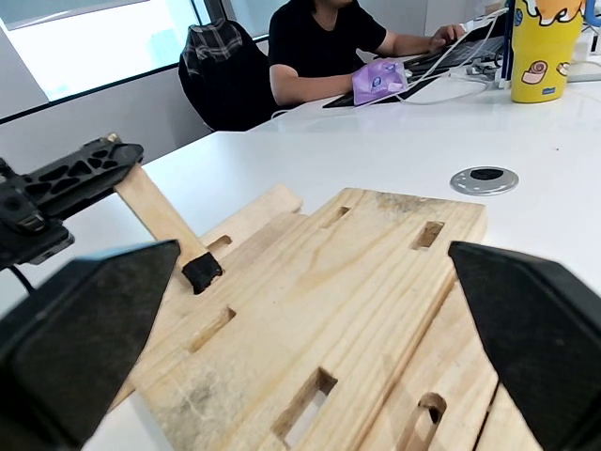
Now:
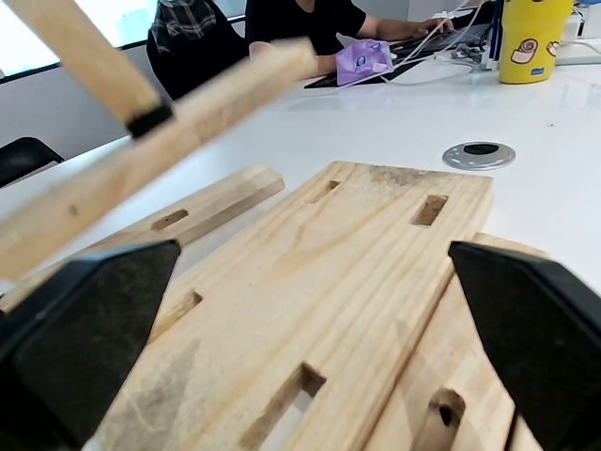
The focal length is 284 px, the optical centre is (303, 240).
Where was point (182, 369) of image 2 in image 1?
[224, 371]
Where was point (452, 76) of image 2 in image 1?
[465, 95]
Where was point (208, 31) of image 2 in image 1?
[234, 52]
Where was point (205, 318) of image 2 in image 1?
[239, 329]
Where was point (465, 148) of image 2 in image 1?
[471, 173]
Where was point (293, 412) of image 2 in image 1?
[312, 407]
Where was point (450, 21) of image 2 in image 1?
[466, 36]
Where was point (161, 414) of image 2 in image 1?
[209, 407]
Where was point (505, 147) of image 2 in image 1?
[509, 173]
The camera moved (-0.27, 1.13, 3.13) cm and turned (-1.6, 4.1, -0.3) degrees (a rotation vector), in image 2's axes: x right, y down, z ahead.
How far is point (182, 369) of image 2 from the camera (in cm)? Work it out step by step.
Same point in image 1: (224, 371)
Lens distortion: small
Corrected for the turn = (224, 371) rotated by (1.6, -4.1, 0.3) degrees = (202, 364)
Parallax in x = 202 - 182 = 20 px
Pixels from centre = 202 - 303 = -101 px
Depth = (focal length × move right - pixels from centre × move ahead) / parallax = (284 × (-0.27) - (-101) × 3.13) / 20 = (-76.68 - (-316.13)) / 20 = 239.45 / 20 = 12.0 cm
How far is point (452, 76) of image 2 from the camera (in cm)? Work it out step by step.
Same point in image 1: (465, 95)
Lens distortion: small
Corrected for the turn = (465, 95) rotated by (1.6, -4.1, 0.3) degrees = (442, 91)
Parallax in y = 91 - 76 = 15 px
Pixels from centre = 91 - 240 = -149 px
Depth = (focal length × move down - pixels from centre × move ahead) / parallax = (284 × 1.13 - (-149) × 3.13) / 15 = (320.92 - (-466.37)) / 15 = 787.29 / 15 = 52.5 cm
